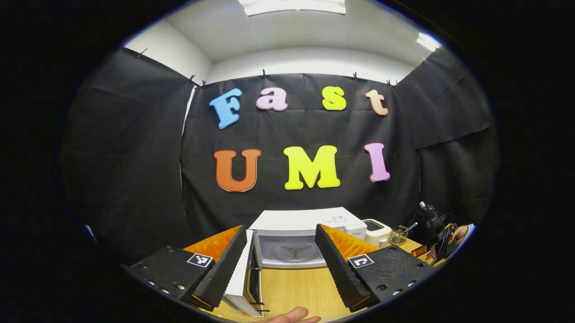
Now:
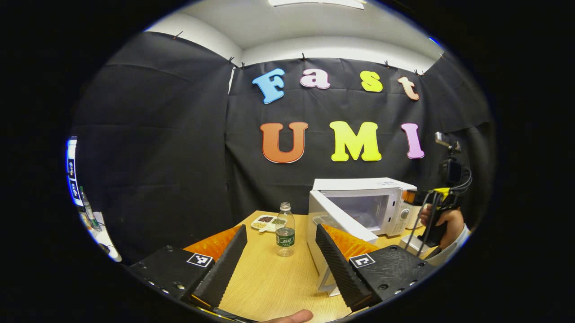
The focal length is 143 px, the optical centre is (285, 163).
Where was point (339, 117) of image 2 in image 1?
[295, 142]
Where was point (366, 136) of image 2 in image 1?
[323, 161]
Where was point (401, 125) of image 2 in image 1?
[365, 146]
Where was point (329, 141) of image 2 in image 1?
[283, 168]
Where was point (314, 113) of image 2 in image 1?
[268, 138]
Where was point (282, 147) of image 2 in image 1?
[235, 175]
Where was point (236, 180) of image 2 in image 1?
[193, 206]
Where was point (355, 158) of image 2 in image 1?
[310, 185]
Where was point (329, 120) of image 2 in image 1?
[283, 146]
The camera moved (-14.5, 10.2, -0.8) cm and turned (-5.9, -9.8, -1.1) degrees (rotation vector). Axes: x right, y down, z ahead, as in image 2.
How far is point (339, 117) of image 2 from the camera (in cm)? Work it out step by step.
In image 1: (295, 142)
Lens distortion: too large to triangulate
Depth ~ 85.0 cm
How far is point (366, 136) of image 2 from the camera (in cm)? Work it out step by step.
In image 1: (323, 161)
Lens distortion: too large to triangulate
Depth ~ 80.5 cm
